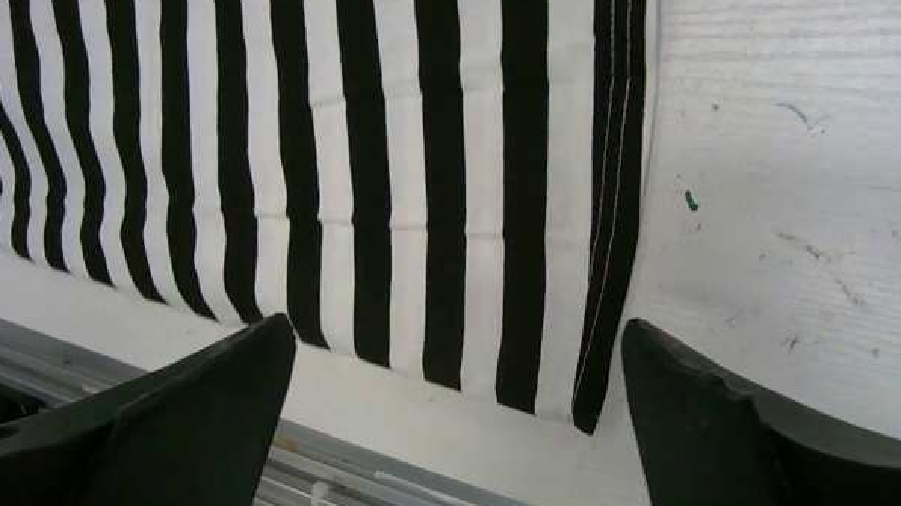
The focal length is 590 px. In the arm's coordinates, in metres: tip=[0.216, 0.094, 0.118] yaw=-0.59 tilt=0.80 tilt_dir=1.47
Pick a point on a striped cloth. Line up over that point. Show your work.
Striped cloth: pixel (345, 112)
Going straight down, the gripper lands at: (581, 260)
Offset right in the image ≈ -0.116 m
Offset up in the image ≈ 0.062 m
Image right, in the arm's axes = (cos(yaw), sin(yaw)) = (cos(-0.59), sin(-0.59)) = (0.831, -0.556)
Image up, in the arm's axes = (-sin(yaw), cos(yaw)) = (0.556, 0.831)
Move = offset right · image right + offset up · image up = -0.116 · (0.831, -0.556) + 0.062 · (0.556, 0.831) = (-0.062, 0.116) m
Target = tip + move = (0.216, 0.094) + (-0.062, 0.116) = (0.154, 0.210) m
Distance to move = √((-0.062)² + 0.116²) = 0.132 m
Lined up before the move (within 0.02 m)? 0.132 ≥ 0.02, so no
